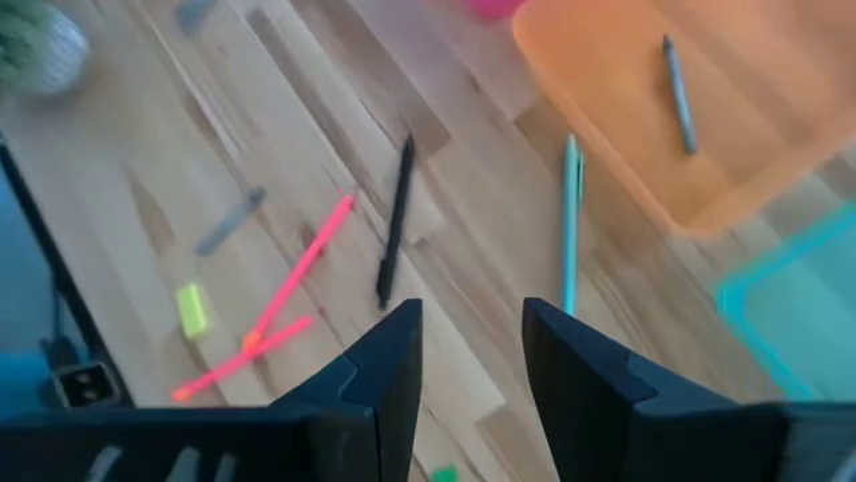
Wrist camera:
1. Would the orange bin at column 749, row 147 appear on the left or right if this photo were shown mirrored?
left
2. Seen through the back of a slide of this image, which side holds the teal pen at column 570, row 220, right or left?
left
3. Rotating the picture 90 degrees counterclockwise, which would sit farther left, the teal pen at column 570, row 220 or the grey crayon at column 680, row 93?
the grey crayon
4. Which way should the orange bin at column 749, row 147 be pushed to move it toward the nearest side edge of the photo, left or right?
right
